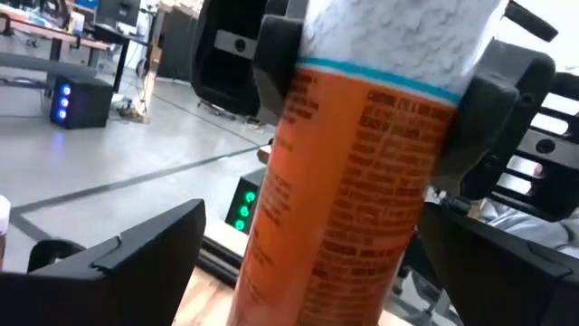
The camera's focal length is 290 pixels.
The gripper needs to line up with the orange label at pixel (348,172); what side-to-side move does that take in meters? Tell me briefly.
Looks like 0.003 m to the right.
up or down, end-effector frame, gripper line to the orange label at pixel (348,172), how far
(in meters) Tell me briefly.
I'd say 0.031 m up.
